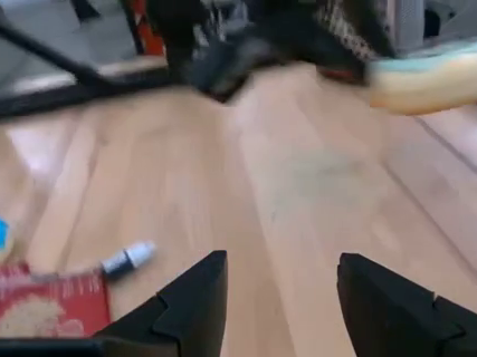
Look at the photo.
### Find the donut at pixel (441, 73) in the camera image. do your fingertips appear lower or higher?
lower

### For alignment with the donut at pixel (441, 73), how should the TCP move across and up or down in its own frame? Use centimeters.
right by 8.7 cm and up by 5.4 cm

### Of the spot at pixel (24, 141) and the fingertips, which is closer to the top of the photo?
the spot at pixel (24, 141)

